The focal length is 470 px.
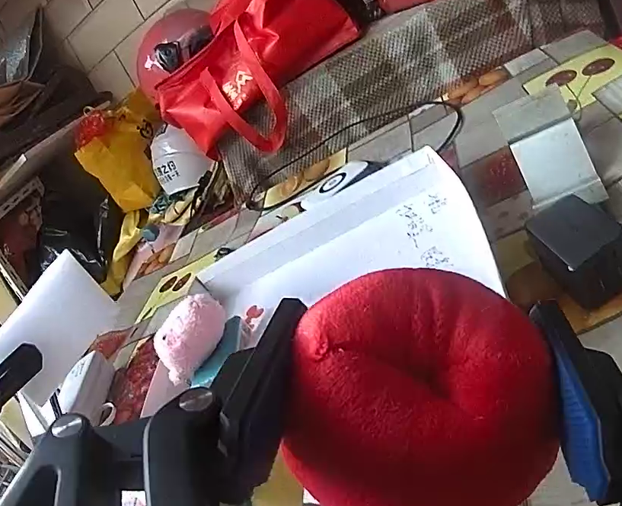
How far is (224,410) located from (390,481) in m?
0.033

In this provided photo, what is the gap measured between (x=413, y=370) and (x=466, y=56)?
27.07 inches

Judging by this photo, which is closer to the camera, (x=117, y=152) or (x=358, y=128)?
(x=358, y=128)

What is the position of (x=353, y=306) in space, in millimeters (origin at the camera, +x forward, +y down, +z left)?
(104, 12, -9)

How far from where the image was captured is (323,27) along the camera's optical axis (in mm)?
744

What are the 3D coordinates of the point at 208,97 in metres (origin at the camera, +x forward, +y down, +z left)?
(0.824, -0.276, 0.198)

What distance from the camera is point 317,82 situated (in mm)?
774

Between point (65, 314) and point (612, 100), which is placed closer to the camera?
point (65, 314)

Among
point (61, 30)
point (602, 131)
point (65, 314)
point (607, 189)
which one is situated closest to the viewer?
point (65, 314)

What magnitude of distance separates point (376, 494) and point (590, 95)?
0.452 meters

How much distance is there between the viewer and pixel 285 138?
850 millimetres

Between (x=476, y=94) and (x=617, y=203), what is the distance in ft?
1.090

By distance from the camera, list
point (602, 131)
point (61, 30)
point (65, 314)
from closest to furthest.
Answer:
point (65, 314) < point (602, 131) < point (61, 30)

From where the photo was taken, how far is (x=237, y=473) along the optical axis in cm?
7.5

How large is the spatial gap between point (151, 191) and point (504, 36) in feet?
2.852

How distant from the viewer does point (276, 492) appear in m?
0.207

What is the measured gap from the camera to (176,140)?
3.337 ft

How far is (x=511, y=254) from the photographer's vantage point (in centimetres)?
31.3

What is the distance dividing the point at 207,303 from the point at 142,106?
904 millimetres

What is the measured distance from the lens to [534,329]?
0.095 metres

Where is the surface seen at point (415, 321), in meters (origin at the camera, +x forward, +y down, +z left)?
(0.099, 0.015, -0.022)

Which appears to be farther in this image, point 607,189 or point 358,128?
point 358,128

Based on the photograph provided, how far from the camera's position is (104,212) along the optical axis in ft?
3.696
